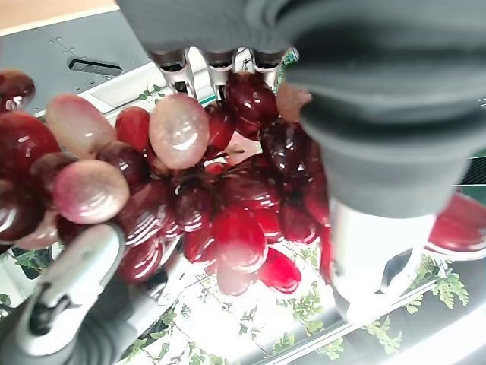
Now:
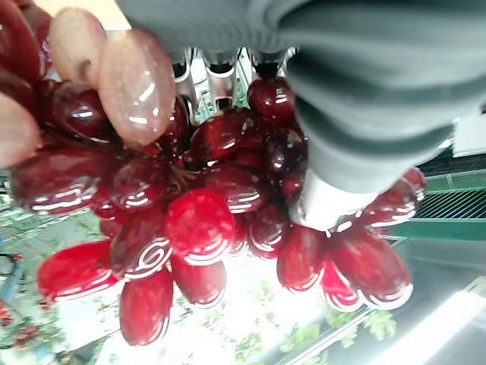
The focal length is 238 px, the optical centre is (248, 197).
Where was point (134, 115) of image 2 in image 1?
moved
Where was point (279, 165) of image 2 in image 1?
moved
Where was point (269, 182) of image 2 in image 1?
moved
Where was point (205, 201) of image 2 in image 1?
moved
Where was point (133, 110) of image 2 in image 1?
moved
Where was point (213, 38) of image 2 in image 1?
on the gripper
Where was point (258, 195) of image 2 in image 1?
moved
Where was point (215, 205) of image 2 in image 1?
moved
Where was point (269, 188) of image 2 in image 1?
moved
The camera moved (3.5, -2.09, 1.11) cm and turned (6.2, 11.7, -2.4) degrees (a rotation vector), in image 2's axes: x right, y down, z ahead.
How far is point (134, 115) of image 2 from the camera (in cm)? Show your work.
Same point in image 1: it moved, so can't triangulate
Depth by eye ≈ 8.4 cm
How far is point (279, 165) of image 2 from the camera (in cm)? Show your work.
Same point in image 1: it moved, so can't triangulate
Depth by eye ≈ 11.0 cm
